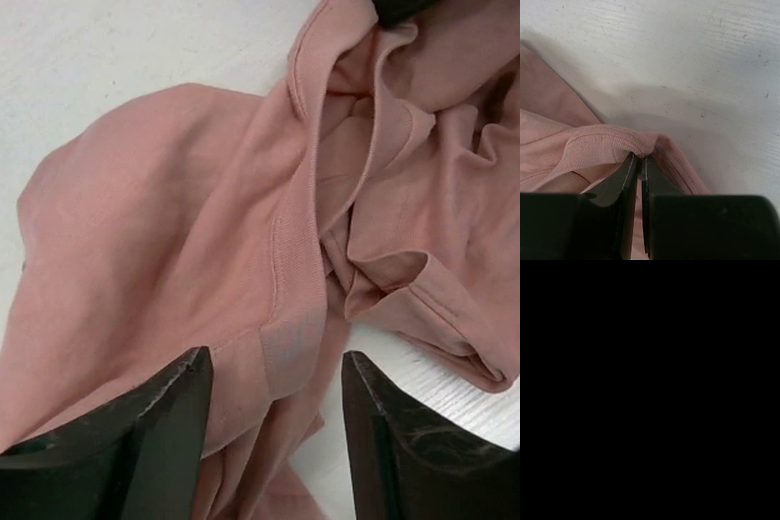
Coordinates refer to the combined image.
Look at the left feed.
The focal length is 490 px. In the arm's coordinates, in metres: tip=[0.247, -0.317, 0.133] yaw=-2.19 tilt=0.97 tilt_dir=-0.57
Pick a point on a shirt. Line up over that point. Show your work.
Shirt: pixel (179, 213)
Spot straight below the gripper: (286, 356)
Offset right in the picture ~ -0.045 m
Offset up in the picture ~ 0.058 m
Picture right, in the arm's axes = (cos(yaw), sin(yaw)) = (cos(-2.19), sin(-2.19)) = (-0.580, -0.814)
Picture up, in the arm's axes = (-sin(yaw), cos(yaw)) = (0.814, -0.580)
Move = offset right * picture right + offset up * picture up = -0.045 * (-0.580, -0.814) + 0.058 * (0.814, -0.580) = (0.073, 0.003) m
Goal = tip + move = (0.247, -0.317) + (0.073, 0.003) = (0.320, -0.314) m
Distance to move = sqrt(0.073**2 + 0.003**2) = 0.073 m
Already lined up (within 0.02 m)? 0.073 >= 0.02, so no
